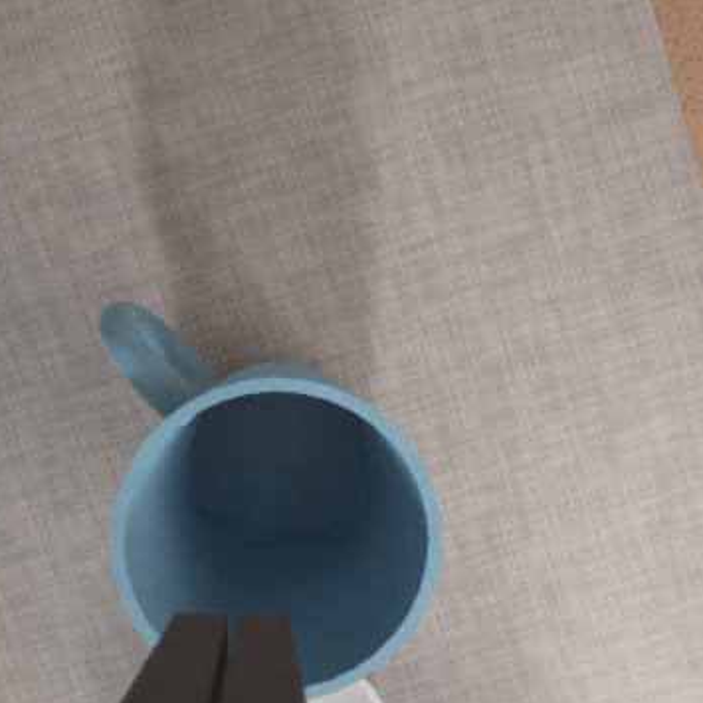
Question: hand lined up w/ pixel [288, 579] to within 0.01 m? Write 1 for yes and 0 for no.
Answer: 0

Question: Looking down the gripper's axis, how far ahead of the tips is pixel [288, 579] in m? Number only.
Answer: 0.112

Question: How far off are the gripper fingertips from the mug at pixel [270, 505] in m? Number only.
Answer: 0.149

